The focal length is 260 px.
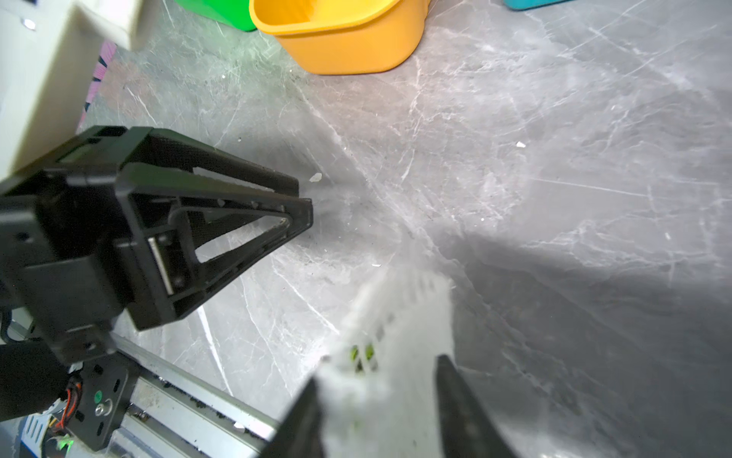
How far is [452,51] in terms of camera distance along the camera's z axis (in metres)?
0.231

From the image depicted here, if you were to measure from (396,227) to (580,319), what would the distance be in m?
0.130

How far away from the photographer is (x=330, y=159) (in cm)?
24.5

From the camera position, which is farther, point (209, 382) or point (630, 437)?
point (209, 382)

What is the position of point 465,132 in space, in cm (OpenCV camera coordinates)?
(7.2, -6.9, 20.9)

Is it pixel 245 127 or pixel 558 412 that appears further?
pixel 245 127

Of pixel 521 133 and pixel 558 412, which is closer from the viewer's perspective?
pixel 558 412

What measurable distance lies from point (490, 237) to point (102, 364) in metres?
0.386

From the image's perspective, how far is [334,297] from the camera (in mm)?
210

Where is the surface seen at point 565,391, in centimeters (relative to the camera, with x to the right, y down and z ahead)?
(11.1, 9.3, 15.1)

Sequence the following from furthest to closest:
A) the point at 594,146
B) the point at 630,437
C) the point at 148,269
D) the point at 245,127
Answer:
the point at 245,127 → the point at 594,146 → the point at 630,437 → the point at 148,269

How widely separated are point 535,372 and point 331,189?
7.74 inches

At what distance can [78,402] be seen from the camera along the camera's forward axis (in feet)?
0.825

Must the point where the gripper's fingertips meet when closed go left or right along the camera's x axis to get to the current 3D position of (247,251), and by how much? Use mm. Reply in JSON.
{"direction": "left", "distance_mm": 66}

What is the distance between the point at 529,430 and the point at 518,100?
0.211 meters

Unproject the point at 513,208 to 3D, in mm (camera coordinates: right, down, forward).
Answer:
(98, -10, 184)

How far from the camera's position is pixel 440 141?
8.41 inches

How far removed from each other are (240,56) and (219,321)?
0.300m

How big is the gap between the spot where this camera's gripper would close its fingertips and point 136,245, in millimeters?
98

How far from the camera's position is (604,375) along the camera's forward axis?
0.148 m

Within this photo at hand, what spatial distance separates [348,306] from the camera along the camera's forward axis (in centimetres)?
20.5

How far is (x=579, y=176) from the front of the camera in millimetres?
176

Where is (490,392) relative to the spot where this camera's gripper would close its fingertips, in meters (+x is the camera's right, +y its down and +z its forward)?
(0.071, 0.049, 0.067)

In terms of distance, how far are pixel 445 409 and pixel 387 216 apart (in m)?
0.143

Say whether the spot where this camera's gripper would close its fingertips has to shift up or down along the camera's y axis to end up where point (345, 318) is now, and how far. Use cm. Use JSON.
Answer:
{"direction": "down", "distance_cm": 2.0}

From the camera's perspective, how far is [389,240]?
0.207 m

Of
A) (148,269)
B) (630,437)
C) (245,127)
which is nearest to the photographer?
(148,269)
